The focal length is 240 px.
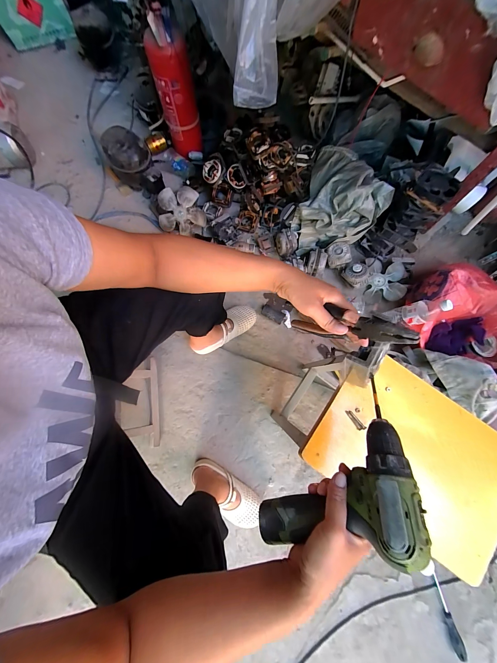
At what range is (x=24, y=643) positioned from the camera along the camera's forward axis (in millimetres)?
200

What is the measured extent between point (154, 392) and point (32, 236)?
0.71m

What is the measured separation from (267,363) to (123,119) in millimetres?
1293

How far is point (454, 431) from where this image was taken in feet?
1.39

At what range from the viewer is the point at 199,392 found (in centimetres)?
85.0

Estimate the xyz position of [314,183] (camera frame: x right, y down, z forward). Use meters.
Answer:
(0.229, -0.517, 0.853)

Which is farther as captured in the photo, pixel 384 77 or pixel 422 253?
pixel 422 253

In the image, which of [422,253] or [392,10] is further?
[422,253]

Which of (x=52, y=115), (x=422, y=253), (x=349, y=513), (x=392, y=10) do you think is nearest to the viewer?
(x=349, y=513)

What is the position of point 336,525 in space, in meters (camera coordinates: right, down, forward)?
(0.096, 0.213, 0.268)

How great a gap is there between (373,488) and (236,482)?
0.59m

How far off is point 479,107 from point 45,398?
729mm

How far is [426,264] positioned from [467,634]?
115.8 cm

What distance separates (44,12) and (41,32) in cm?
7.4

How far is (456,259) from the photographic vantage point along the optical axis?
3.278ft

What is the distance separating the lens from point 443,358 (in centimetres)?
75.3

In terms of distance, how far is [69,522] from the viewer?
364mm

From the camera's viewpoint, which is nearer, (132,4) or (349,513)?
(349,513)

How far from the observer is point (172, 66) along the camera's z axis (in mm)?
765

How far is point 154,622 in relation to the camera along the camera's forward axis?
0.26 m

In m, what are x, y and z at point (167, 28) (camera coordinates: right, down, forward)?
(-0.229, -0.861, 0.695)

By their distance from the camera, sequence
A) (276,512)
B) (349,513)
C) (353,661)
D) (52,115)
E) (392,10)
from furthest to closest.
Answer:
(52,115) > (353,661) > (392,10) > (276,512) > (349,513)

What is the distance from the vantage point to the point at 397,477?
267mm
